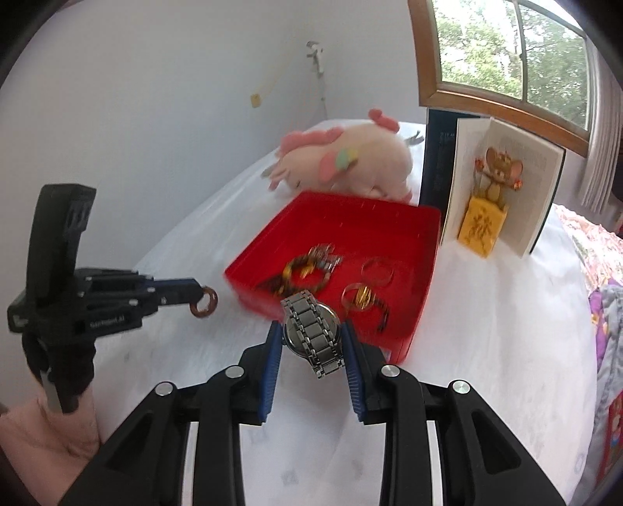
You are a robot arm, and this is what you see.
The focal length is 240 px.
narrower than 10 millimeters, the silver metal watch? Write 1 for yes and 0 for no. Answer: 0
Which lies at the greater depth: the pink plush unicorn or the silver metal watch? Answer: the pink plush unicorn
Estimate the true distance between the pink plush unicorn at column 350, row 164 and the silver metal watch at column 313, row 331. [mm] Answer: 378 millimeters
